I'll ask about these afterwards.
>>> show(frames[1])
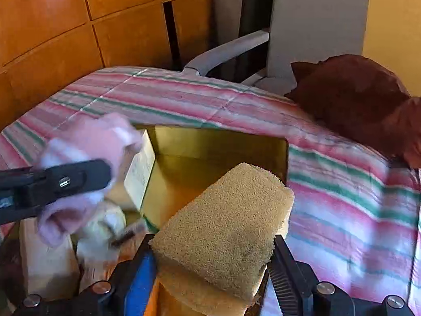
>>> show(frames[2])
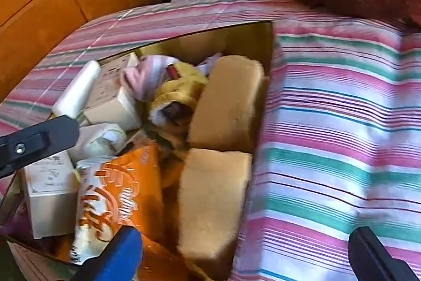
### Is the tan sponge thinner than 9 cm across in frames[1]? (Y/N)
Y

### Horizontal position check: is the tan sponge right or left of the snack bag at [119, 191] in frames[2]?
right

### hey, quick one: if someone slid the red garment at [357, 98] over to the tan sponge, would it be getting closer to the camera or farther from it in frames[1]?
closer

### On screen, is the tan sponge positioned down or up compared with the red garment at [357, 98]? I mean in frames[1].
down

